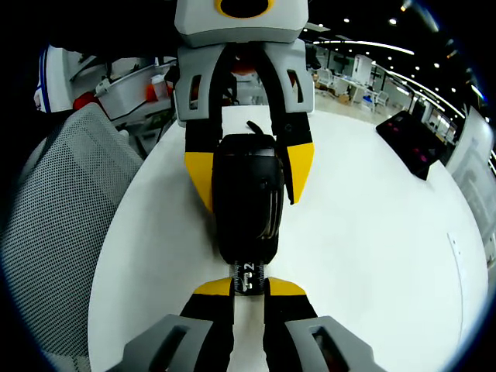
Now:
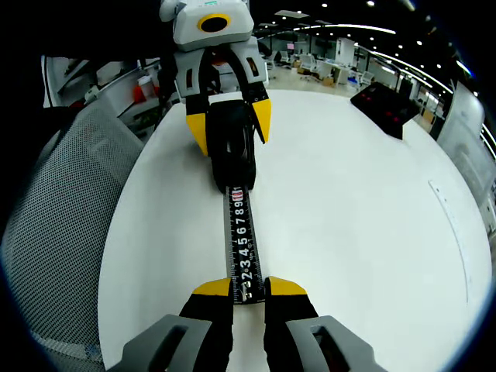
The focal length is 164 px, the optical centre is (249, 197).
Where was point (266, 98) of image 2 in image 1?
[310, 140]
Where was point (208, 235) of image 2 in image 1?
hidden
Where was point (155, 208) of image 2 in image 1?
[149, 257]
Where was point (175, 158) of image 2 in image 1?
[178, 186]
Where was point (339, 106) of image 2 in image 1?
[363, 134]
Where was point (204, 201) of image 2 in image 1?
[210, 262]
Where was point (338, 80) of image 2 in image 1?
[353, 99]
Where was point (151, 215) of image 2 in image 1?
[144, 266]
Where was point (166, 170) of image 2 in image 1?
[164, 205]
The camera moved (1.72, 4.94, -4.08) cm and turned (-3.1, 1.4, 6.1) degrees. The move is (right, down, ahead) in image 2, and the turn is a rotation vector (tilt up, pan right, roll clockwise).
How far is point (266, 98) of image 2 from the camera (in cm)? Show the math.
Match in image 1: (310, 140)
Lens distortion: too large to triangulate
Depth: about 14.7 cm
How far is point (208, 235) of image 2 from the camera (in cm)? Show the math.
Match in image 1: hidden, so can't triangulate
Depth: about 15.1 cm
